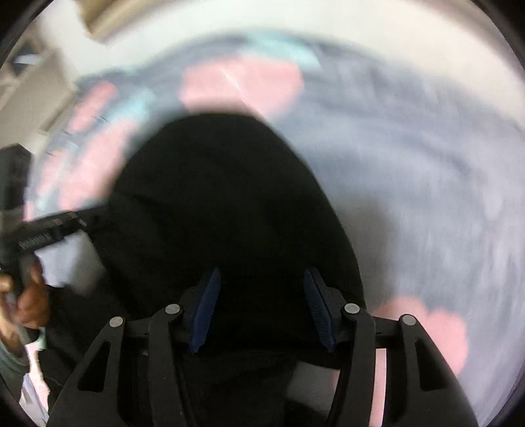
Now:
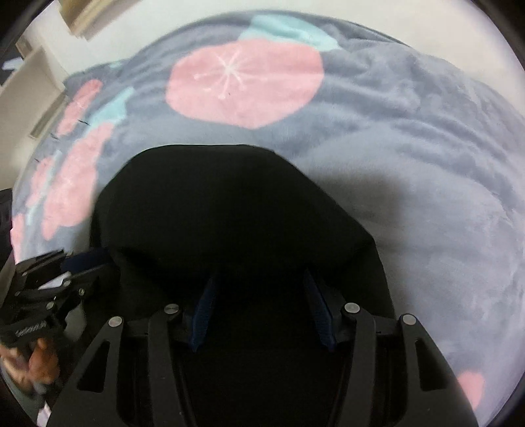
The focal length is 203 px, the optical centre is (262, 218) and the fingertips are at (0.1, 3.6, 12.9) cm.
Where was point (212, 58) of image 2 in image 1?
[217, 69]
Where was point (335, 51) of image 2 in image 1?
[313, 68]
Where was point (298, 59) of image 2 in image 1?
[284, 74]
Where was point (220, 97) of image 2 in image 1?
[224, 100]
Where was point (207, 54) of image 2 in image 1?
[214, 66]
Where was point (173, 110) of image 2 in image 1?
[186, 109]
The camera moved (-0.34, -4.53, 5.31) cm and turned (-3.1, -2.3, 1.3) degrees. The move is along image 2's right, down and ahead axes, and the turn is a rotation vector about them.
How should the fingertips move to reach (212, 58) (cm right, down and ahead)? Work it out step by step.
Match in image 1: (217, 69)
Lens distortion: too large to triangulate
Depth by eye ≈ 18.3 cm
Right of the camera ≈ -6.1 cm
Down from the camera ≈ -19.5 cm
From the fingertips = (right, down, depth) - fingertips = (-6.1, -19.5, 18.3) - (0.1, 3.6, 12.9) = (-6.2, -23.1, 5.4) cm
Between the fingers? no
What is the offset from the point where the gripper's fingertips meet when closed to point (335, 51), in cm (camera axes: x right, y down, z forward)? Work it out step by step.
Match in image 1: (313, 68)
Lens distortion: too large to triangulate
Depth by eye ≈ 14.8 cm
Right of the camera ≈ 7.7 cm
Down from the camera ≈ -17.6 cm
From the fingertips = (right, down, depth) - fingertips = (7.7, -17.6, 14.8) - (0.1, 3.6, 12.9) = (7.6, -21.2, 1.9) cm
Between the fingers? no
